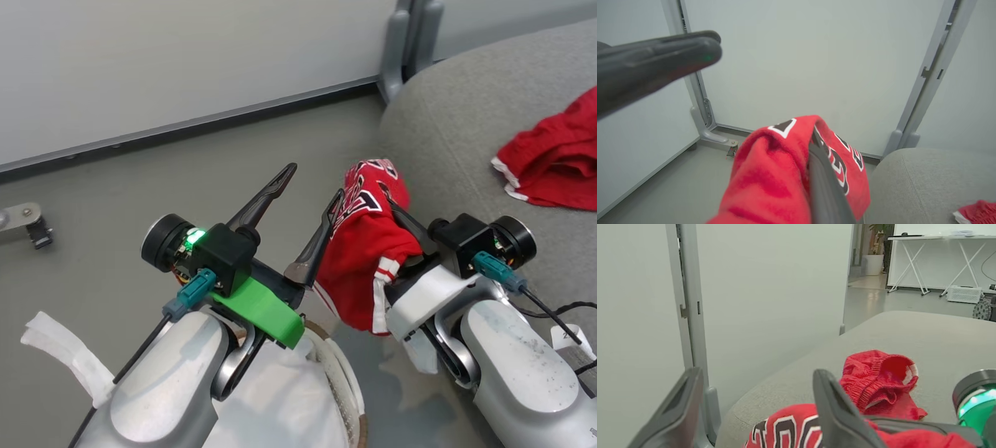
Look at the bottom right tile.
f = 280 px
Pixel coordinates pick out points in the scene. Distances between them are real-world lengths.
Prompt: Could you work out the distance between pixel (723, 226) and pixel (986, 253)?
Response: 143.3 inches.

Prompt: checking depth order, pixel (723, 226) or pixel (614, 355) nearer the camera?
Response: Pixel (614, 355).

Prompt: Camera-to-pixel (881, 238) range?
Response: 172.5 inches.

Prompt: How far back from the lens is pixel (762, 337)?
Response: 39.4 inches.

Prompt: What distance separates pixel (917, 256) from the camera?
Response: 157.6 inches.

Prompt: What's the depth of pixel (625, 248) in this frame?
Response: 21.3 inches.

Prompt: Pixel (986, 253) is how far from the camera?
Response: 138.9 inches.

